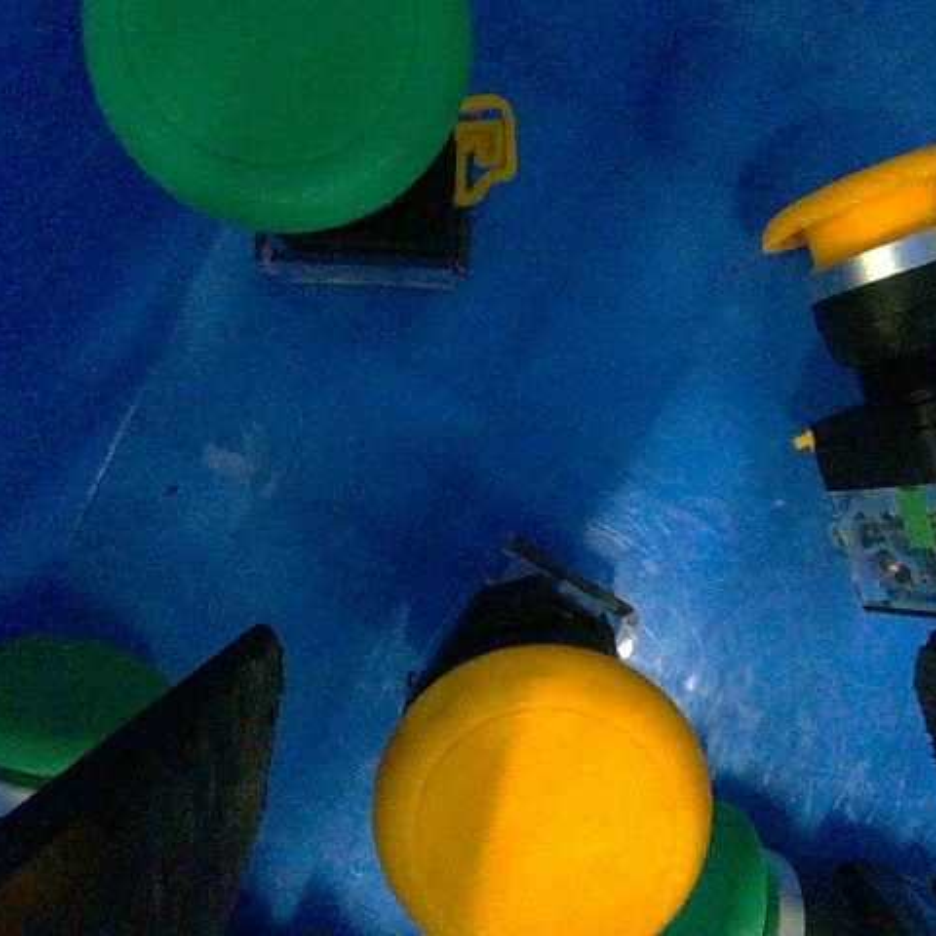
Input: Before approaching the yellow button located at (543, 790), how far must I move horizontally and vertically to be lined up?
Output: 0.6 centimetres left, 0.1 centimetres down.
